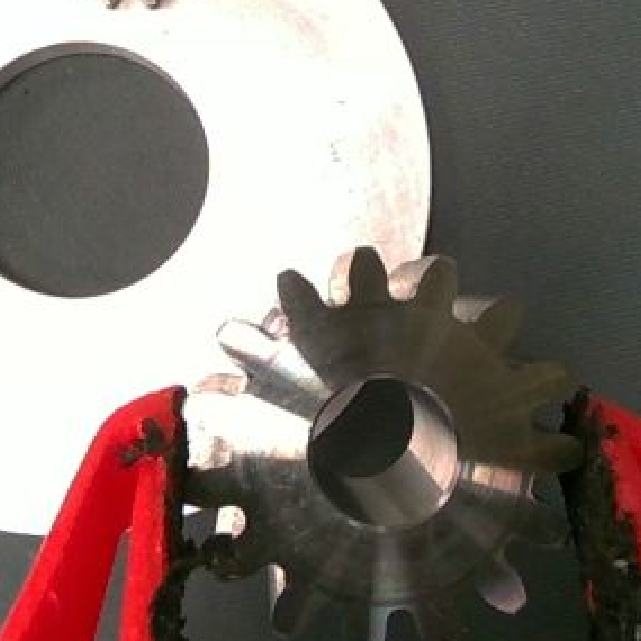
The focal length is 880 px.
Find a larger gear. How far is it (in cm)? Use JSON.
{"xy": [374, 450], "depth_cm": 9.0}
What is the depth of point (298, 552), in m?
0.084
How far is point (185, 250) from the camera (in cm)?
17.0
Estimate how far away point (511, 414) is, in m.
0.087
